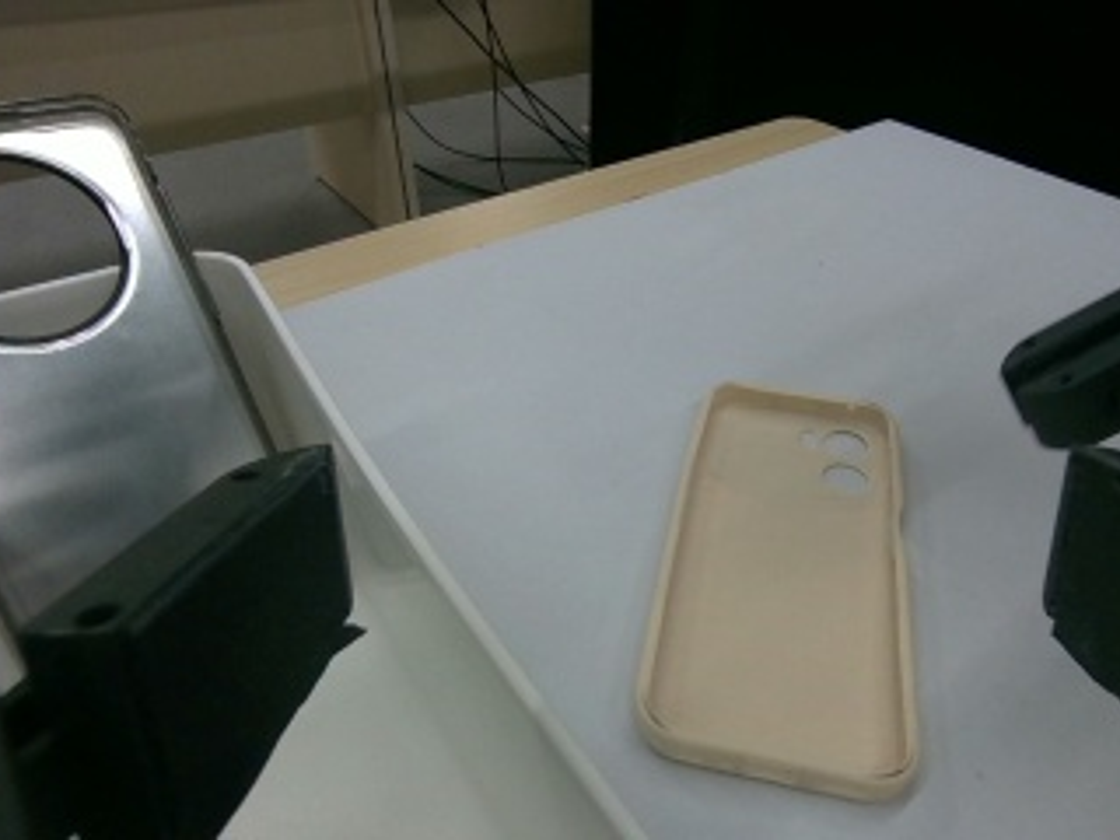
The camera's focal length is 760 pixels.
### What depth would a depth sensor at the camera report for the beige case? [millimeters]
Looks like 240mm.

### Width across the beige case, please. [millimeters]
Roughly 84mm.

